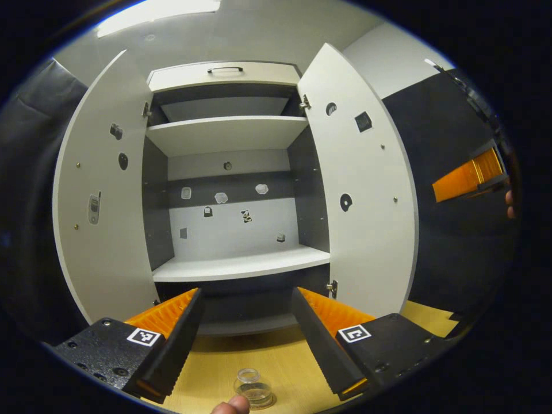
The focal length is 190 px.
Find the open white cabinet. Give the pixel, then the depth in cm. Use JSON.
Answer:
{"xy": [235, 264], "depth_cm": 47.6}

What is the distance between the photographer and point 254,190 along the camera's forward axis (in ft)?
2.272

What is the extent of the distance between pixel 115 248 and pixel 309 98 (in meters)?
0.603

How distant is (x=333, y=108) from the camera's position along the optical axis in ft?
1.132

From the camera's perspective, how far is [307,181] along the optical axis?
0.595 meters

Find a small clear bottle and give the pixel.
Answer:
(253, 388)

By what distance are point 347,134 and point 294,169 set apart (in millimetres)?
373

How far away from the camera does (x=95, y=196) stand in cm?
16.9

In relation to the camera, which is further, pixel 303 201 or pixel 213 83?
pixel 303 201

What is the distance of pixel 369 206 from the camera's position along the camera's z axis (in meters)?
0.307

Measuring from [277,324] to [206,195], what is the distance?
54.8cm

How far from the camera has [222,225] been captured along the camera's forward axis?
0.645m

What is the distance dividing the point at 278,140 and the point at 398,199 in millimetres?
507

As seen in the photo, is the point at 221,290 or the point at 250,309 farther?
the point at 221,290

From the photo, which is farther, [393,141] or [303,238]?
[303,238]

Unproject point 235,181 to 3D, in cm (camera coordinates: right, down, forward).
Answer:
(-15.1, -10.8, 67.4)

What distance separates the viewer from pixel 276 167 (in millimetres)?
729

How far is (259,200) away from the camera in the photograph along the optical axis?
2.278 ft

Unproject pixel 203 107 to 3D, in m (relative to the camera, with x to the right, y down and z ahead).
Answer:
(-0.246, -0.417, 0.539)
